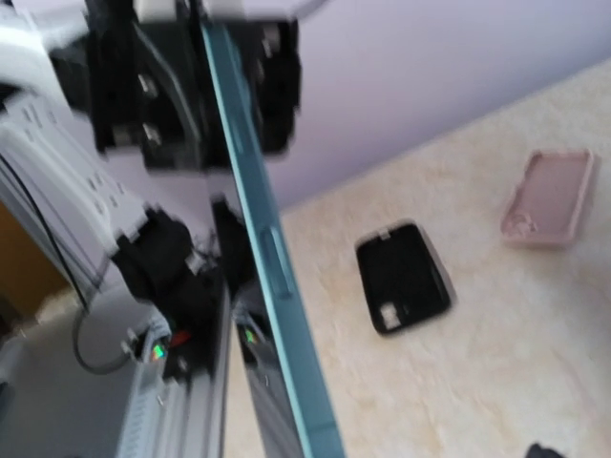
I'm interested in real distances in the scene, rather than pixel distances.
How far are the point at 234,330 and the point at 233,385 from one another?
8.7 centimetres

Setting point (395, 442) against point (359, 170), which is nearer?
point (395, 442)

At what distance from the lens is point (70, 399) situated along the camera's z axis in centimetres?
60.1

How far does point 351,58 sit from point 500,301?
0.416 metres

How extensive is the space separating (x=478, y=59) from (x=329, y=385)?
1.699 ft

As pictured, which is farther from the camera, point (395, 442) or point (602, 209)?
point (602, 209)

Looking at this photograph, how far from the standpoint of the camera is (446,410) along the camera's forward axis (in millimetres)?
352

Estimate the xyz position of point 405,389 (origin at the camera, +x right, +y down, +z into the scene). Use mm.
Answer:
(86, 132, 387)

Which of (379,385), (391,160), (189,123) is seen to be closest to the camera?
(189,123)

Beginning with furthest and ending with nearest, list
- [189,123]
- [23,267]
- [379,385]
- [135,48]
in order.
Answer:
[23,267], [379,385], [135,48], [189,123]

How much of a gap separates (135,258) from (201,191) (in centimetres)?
27.9

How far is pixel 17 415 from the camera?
628 millimetres

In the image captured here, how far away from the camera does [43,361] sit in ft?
2.380

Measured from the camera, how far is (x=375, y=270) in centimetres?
51.9

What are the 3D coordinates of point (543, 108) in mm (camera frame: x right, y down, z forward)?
(337, -168, 624)

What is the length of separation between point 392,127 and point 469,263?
320 millimetres

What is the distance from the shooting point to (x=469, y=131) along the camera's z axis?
672 mm

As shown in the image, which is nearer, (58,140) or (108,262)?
(58,140)

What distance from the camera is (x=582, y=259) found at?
39.8cm

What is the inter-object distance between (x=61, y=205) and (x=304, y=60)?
45.2 cm

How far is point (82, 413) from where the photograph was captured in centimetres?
56.3

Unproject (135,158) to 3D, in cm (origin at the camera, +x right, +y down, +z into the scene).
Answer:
(-25.8, -11.0, 73.2)

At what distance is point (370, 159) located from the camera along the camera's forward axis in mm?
749
